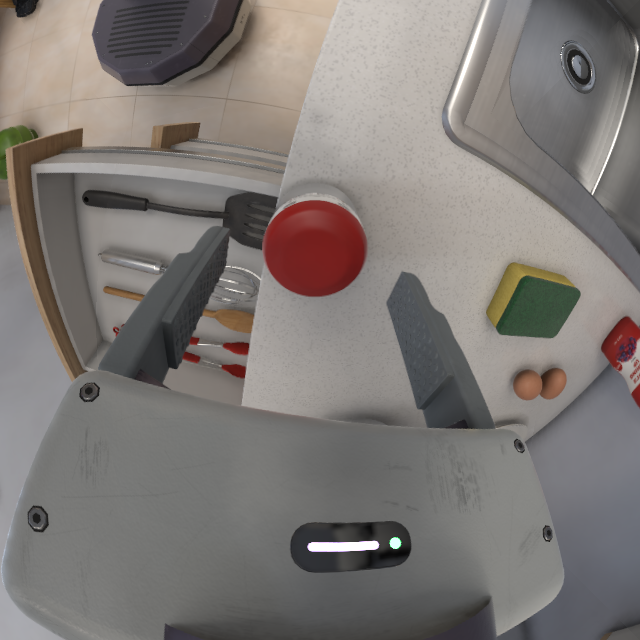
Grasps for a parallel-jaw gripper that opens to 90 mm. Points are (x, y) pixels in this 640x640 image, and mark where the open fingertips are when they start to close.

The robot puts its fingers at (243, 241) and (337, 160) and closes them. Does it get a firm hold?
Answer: No

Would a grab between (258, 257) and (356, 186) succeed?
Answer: Yes

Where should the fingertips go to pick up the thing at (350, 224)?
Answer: [[250, 235], [379, 237]]

